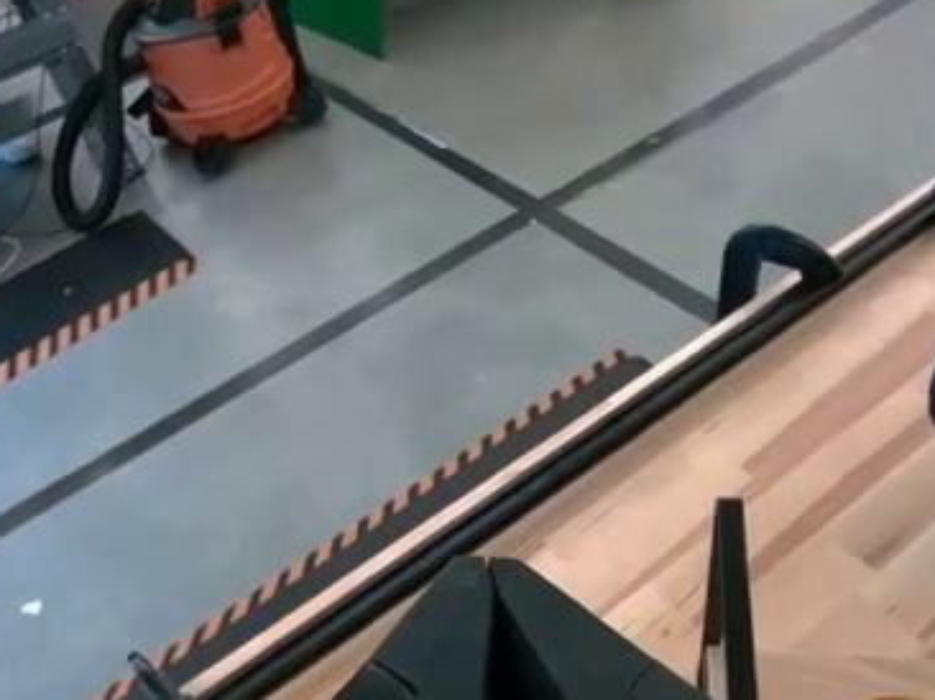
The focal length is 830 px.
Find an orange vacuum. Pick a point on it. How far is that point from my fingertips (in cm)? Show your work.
Where the fingertips would meet: at (496, 597), depth ~ 11.0 cm
Orange vacuum: at (213, 31), depth ~ 260.7 cm
Forward = object depth - fingertip depth = 260.7 - 11.0 = 249.7 cm
Right of the fingertips ~ -66.3 cm
Down from the fingertips ~ -135.1 cm
Distance = sqrt(forward**2 + right**2 + down**2) = sqrt(249.7**2 + (-66.3)**2 + (-135.1)**2) = 291.5 cm
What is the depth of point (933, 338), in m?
0.638
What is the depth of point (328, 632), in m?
0.554
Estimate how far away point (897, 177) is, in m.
2.179
